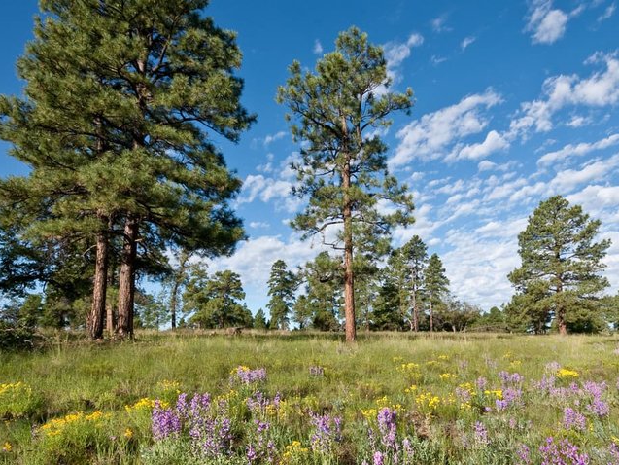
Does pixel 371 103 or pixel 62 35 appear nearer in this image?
pixel 62 35

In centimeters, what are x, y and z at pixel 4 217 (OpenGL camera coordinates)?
(-906, 45, -1100)

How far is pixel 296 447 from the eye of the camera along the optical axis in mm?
2959

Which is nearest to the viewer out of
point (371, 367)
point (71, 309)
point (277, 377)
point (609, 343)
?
point (277, 377)

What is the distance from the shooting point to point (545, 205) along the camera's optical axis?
32.2 metres

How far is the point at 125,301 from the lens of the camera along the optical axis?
11503 millimetres

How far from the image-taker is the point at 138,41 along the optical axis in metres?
11.0

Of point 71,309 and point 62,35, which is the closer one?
point 62,35

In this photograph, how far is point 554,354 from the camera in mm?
10072

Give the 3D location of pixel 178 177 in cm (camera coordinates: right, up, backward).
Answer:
(-411, 174, -1128)

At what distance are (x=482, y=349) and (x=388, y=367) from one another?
5.28 meters

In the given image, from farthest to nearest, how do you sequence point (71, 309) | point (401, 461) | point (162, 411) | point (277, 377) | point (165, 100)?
point (71, 309)
point (165, 100)
point (277, 377)
point (162, 411)
point (401, 461)

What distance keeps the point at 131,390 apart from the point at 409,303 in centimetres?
4818

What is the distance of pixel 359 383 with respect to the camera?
5.76 metres

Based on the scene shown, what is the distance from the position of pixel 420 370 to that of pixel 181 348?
5.64m

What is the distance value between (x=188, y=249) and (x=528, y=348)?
1267 centimetres

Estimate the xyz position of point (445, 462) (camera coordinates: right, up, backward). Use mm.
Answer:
(1216, -2040, -2995)

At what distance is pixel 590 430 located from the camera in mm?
3476

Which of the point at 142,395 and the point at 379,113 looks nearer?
the point at 142,395

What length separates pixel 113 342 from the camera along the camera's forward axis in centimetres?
986

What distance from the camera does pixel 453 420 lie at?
13.8 feet

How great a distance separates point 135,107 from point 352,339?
11117 millimetres

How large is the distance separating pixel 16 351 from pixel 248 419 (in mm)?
6914
